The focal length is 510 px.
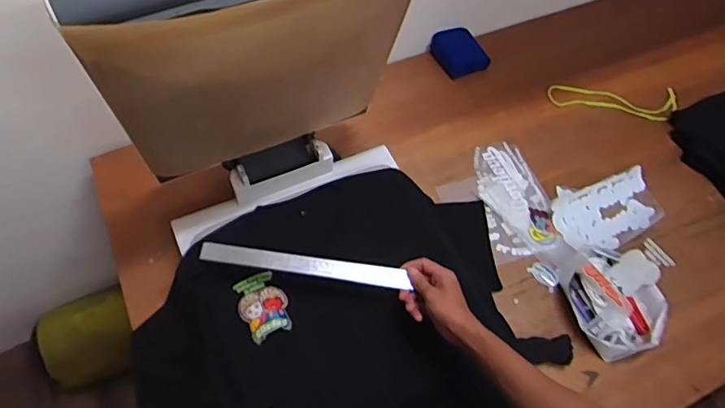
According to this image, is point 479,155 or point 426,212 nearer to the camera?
point 426,212

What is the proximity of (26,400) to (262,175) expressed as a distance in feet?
3.82

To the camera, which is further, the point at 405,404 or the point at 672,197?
the point at 672,197

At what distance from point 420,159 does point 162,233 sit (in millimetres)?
547

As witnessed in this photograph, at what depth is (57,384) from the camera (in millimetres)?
1455

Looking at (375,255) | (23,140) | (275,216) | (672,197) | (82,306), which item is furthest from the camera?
(82,306)

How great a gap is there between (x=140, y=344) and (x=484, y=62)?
95.6 centimetres

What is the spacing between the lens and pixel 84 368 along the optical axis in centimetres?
146.0

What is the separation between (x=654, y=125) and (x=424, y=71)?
0.56m

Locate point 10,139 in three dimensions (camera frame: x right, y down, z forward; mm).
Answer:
(-903, -166, 1310)

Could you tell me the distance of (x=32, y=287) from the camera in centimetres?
150.2

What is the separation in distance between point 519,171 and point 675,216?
13.38 inches

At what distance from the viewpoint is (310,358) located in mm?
786

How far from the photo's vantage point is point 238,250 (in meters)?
0.77

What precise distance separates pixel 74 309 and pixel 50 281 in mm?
134

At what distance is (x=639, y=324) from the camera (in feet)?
3.08

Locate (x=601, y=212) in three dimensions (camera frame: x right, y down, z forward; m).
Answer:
(0.497, 0.018, 1.064)

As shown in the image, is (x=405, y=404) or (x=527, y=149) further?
(x=527, y=149)

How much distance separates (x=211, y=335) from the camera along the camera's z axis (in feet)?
2.52

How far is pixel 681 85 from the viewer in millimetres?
1761

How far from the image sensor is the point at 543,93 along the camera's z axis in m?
1.21

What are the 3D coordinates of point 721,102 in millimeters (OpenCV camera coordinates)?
(903, -257, 1286)

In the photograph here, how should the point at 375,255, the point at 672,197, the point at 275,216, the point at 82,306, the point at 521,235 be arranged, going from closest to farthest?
1. the point at 375,255
2. the point at 275,216
3. the point at 521,235
4. the point at 672,197
5. the point at 82,306
